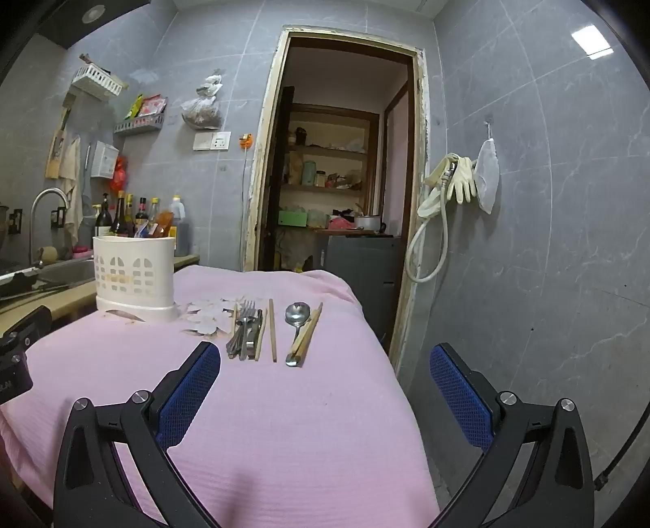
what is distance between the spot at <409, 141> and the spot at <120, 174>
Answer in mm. 1419 millimetres.
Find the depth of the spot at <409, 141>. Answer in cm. 108.7 centimetres.
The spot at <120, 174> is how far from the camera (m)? 0.807 metres.
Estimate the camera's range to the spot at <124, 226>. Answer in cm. 76.8 centimetres.
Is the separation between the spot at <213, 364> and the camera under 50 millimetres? No.
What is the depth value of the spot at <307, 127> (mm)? 2153 millimetres.
